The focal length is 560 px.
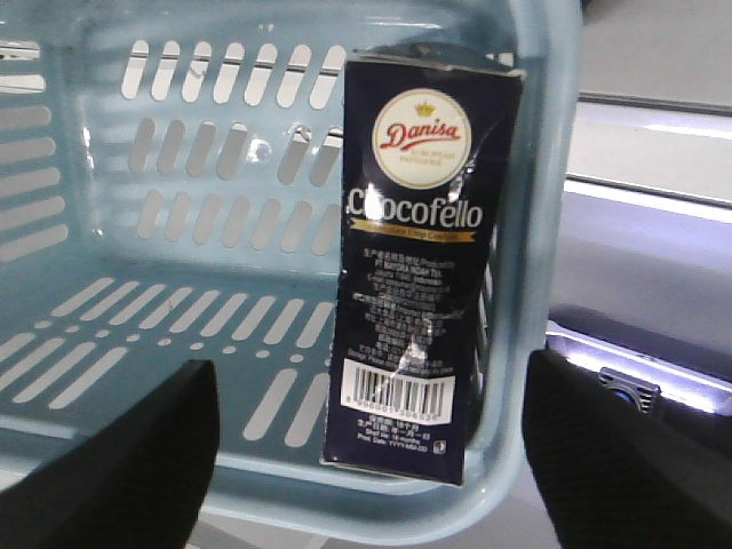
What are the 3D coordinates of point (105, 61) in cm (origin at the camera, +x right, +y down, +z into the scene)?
(-13.5, -10.2, 29.5)

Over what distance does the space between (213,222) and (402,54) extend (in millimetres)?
201

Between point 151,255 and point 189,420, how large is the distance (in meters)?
0.252

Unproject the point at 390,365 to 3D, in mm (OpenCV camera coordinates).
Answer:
(7, 30, 155)

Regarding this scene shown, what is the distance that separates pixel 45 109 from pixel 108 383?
0.507 ft

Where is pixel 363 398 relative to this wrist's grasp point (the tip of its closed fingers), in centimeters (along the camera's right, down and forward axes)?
(-0.1, 1.0, 4.0)

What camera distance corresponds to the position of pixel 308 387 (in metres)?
0.234

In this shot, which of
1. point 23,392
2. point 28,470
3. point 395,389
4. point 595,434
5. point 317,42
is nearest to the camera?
point 595,434

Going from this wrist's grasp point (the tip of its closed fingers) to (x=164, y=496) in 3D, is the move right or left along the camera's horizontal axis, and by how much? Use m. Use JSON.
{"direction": "left", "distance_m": 0.031}

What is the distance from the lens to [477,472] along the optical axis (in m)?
0.173

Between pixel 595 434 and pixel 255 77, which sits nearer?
pixel 595 434

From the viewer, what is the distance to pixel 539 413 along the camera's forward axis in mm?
105

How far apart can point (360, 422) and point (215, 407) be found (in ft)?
0.200

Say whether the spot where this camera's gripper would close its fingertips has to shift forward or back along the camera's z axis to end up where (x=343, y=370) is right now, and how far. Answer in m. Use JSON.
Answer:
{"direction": "forward", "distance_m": 0.038}

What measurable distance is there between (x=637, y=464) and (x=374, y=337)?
0.082 m

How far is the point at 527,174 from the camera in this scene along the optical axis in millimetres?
144

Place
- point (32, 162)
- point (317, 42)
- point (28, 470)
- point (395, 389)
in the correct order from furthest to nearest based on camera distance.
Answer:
1. point (32, 162)
2. point (317, 42)
3. point (28, 470)
4. point (395, 389)

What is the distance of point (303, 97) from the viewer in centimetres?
28.1

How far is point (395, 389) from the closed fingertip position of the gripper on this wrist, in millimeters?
38

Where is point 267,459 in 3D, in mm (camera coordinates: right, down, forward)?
(-34, 71, 199)

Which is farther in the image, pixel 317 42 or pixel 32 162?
pixel 32 162

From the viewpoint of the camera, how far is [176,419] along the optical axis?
90 mm

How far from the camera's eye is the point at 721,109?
0.295 m

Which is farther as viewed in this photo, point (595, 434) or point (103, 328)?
point (103, 328)

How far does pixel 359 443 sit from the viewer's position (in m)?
0.165

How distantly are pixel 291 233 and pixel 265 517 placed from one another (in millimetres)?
153

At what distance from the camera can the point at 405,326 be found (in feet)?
0.493
